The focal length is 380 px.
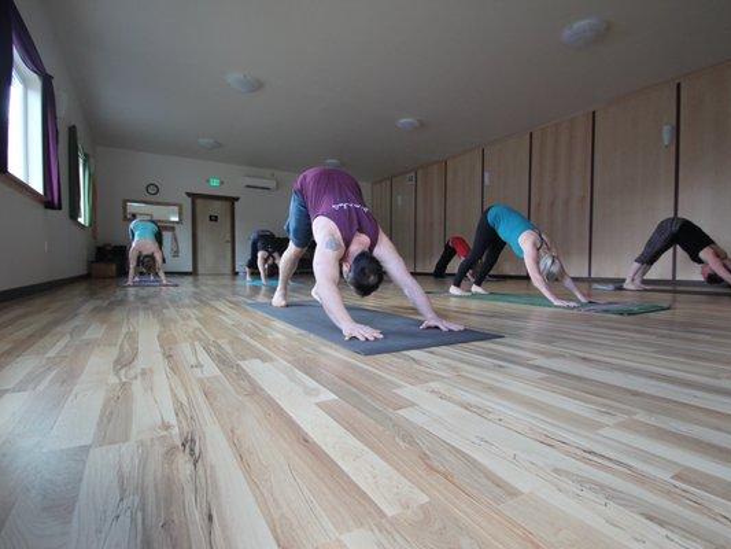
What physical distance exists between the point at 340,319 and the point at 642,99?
18.9 feet

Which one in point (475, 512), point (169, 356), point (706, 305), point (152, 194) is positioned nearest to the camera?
point (475, 512)

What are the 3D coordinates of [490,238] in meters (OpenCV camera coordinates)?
(1.10, -0.32, 3.34)

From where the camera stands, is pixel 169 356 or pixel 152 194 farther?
pixel 152 194

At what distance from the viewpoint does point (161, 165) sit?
8.22 metres

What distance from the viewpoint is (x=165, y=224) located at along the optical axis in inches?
326

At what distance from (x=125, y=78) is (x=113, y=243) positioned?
4023 mm

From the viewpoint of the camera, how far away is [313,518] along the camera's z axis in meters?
0.45

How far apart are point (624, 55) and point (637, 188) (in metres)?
1.76

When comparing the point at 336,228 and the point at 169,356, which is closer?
the point at 169,356

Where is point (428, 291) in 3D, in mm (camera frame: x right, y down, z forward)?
(677, 183, 4070)

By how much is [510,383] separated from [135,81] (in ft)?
19.5

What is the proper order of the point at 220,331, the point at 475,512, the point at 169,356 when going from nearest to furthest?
the point at 475,512
the point at 169,356
the point at 220,331

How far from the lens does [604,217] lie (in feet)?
18.2

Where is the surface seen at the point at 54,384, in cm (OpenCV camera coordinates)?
(-77, 27, 94)

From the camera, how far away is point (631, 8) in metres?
3.47

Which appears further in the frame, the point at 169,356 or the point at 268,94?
the point at 268,94

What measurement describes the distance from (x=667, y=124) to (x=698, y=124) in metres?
0.32

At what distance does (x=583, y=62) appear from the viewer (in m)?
4.38

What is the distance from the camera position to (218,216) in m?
8.86

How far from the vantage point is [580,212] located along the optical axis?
5.84 m

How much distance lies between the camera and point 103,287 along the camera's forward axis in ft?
14.2

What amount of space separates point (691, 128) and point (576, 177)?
1472mm
